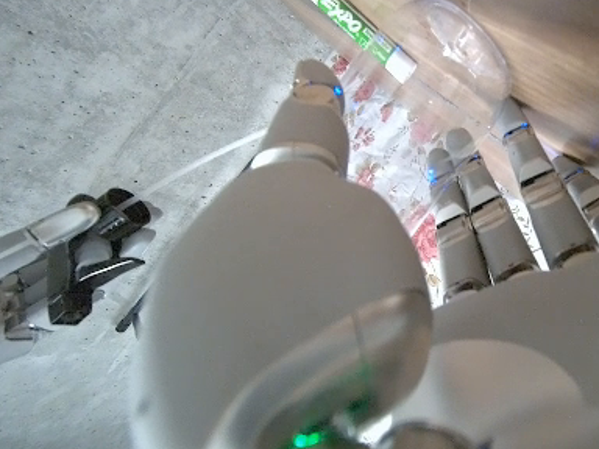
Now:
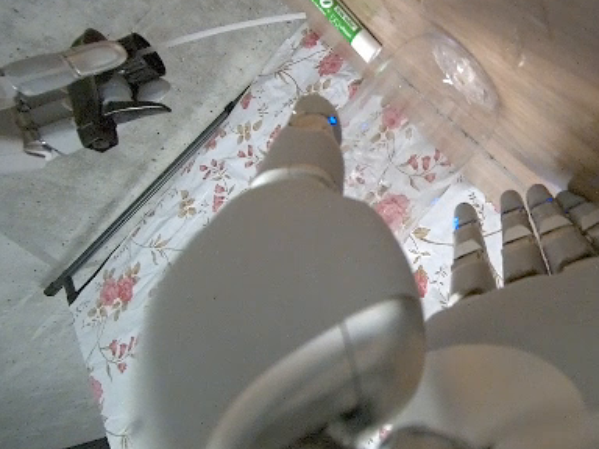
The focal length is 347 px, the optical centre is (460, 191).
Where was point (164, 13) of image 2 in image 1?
[204, 57]
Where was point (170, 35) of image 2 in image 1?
[212, 77]
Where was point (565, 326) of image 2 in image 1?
moved
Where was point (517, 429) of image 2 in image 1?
moved
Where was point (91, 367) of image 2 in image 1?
hidden
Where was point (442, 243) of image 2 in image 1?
hidden
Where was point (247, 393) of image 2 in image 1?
moved
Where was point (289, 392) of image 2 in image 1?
moved
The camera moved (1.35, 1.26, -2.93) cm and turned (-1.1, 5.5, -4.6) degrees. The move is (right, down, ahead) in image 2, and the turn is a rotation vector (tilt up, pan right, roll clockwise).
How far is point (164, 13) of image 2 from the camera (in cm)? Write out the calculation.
Same point in image 1: (204, 57)
Lens distortion: small, but non-square pixels can throw off triangulation
Depth ≈ 70.2 cm
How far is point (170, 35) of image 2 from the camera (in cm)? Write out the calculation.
Same point in image 1: (212, 77)
Lens distortion: small, but non-square pixels can throw off triangulation
Depth ≈ 72.9 cm
